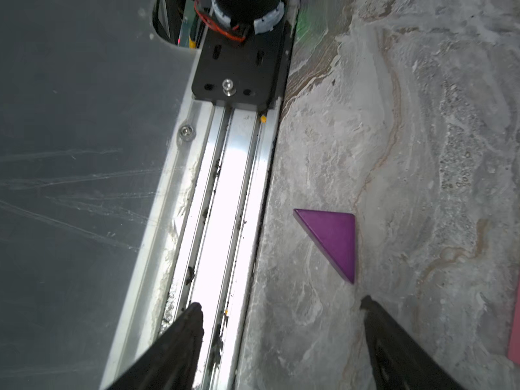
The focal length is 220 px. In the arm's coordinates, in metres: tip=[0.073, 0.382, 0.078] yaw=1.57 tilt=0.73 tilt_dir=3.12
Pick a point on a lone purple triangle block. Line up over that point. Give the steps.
Lone purple triangle block: at (333, 241)
Going straight down, the gripper lands at: (284, 290)
Offset right in the picture ≈ 0.032 m
Offset up in the picture ≈ 0.031 m
Picture right, in the arm's axes = (cos(yaw), sin(yaw)) = (cos(1.57), sin(1.57)) = (0.001, 1.000)
Picture up, in the arm's axes = (-sin(yaw), cos(yaw)) = (-1.000, 0.001)
Move = offset right * picture right + offset up * picture up = 0.032 * (0.001, 1.000) + 0.031 * (-1.000, 0.001) = (-0.031, 0.032) m
Goal = tip + move = (0.073, 0.382) + (-0.031, 0.032) = (0.042, 0.414) m
Distance to move = sqrt((-0.031)^2 + 0.032^2) = 0.045 m
Already lined up (within 0.02 m)? 0.045 >= 0.02, so no
